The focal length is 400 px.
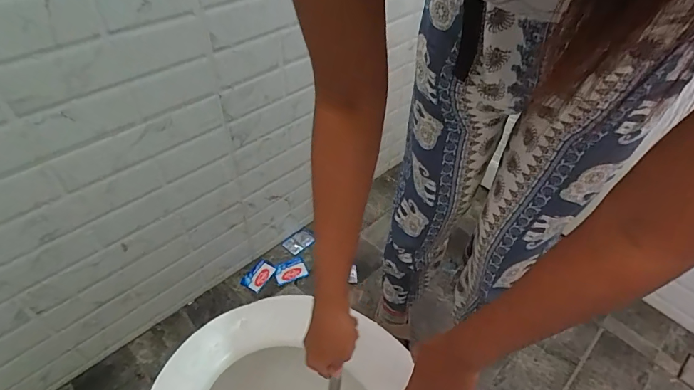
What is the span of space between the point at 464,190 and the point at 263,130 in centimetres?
47.2

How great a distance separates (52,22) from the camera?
0.507 m

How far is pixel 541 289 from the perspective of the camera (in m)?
0.363

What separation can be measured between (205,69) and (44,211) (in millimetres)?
347

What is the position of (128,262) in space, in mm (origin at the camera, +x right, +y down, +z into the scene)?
(-446, 138, 813)

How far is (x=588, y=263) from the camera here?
32.2 centimetres

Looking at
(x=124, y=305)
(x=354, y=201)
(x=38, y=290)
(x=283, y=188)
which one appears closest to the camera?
(x=354, y=201)

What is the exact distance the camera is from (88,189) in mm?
671

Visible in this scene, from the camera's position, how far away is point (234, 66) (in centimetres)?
74.0

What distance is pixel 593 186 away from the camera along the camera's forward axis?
49.7 cm

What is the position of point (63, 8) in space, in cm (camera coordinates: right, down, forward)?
(-36.1, -23.8, 50.7)

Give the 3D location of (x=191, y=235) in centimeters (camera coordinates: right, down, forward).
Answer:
(-35.4, 9.3, 90.5)

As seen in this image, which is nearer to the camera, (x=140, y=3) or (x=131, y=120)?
(x=140, y=3)

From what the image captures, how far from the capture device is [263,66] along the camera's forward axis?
78.9cm

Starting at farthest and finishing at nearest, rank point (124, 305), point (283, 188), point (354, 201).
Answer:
1. point (283, 188)
2. point (124, 305)
3. point (354, 201)

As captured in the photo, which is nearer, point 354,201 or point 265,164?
point 354,201

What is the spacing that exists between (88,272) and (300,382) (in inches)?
17.92

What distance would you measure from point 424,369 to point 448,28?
41.2cm

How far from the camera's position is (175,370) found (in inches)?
21.36

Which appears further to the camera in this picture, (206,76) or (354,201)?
(206,76)

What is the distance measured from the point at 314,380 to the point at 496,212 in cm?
50.3

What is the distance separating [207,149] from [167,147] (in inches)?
3.22

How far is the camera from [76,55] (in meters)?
0.547
